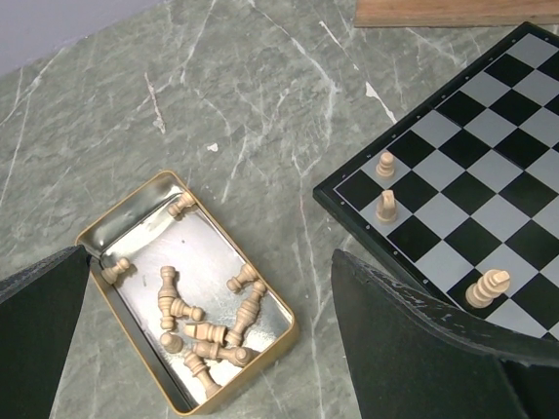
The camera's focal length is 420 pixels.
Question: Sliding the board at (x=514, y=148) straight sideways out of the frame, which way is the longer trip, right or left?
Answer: Left

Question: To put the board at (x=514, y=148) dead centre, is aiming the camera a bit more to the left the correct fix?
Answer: No

